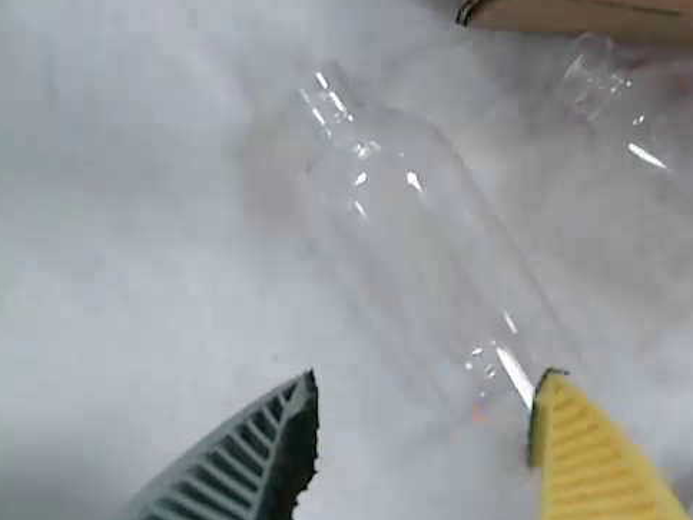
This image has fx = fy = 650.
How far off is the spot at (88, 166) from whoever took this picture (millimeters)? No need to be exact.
about 178 mm
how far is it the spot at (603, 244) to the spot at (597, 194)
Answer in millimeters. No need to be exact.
about 15 mm
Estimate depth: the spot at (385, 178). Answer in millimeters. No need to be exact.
about 182 mm
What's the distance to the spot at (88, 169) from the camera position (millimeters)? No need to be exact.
about 178 mm
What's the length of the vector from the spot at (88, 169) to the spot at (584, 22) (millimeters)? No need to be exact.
about 133 mm
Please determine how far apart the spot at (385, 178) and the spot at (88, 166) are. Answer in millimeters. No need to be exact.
about 81 mm
